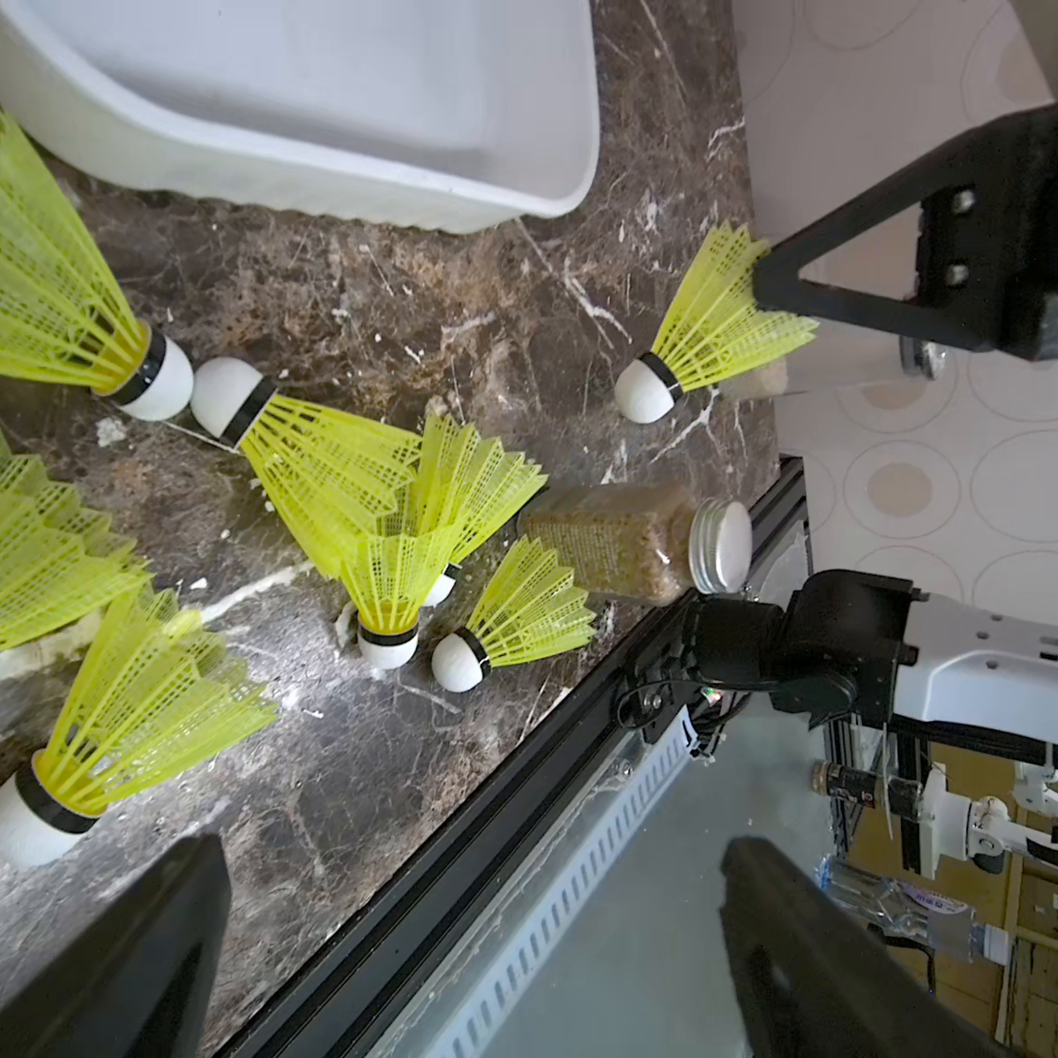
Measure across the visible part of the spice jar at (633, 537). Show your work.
True size ≈ 5.7 cm
Edge pixels: (633, 484), (635, 601)
Size in pixels = sqrt((635 - 633)^2 + (601 - 484)^2) = 117 px
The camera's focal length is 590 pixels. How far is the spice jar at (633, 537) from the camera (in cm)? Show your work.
Distance = focal length * true size / size in pixels = 590 * 5.7 / 117 = 28.7 cm
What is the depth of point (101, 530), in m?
0.189
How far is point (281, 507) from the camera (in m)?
0.220
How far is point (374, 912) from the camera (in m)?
0.277
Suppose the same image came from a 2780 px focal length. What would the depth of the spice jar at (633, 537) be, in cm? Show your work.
Distance = focal length * true size / size in pixels = 2780 * 5.7 / 117 = 135.4 cm
